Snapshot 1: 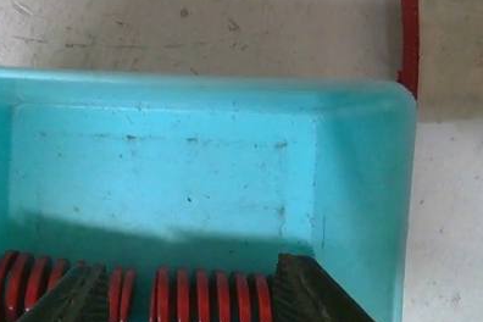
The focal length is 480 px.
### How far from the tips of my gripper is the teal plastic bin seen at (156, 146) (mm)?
It's 104 millimeters.

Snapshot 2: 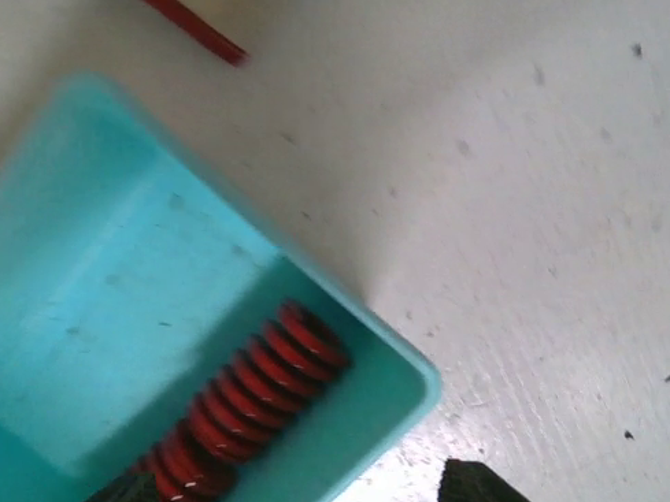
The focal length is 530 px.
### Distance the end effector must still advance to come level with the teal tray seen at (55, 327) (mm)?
99 millimeters ahead.

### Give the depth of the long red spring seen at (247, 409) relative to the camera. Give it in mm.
Close to 171 millimeters.

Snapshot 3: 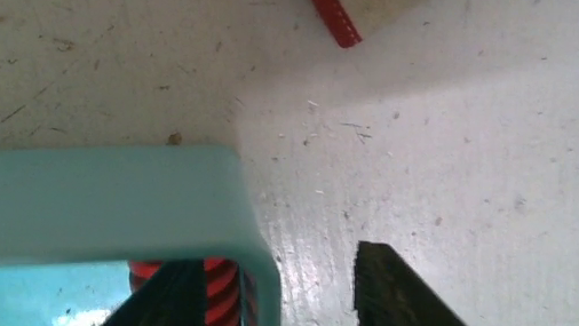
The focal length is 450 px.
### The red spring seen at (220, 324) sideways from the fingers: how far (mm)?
Looks like 13 millimeters to the left.

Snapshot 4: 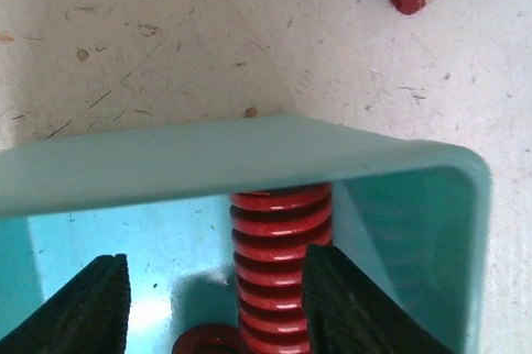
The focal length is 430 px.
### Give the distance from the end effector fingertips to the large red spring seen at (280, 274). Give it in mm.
Something like 27 millimeters.

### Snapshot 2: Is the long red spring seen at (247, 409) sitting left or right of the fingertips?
Should be left.

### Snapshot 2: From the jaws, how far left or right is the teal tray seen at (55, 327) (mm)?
It comes to 87 millimeters to the left.

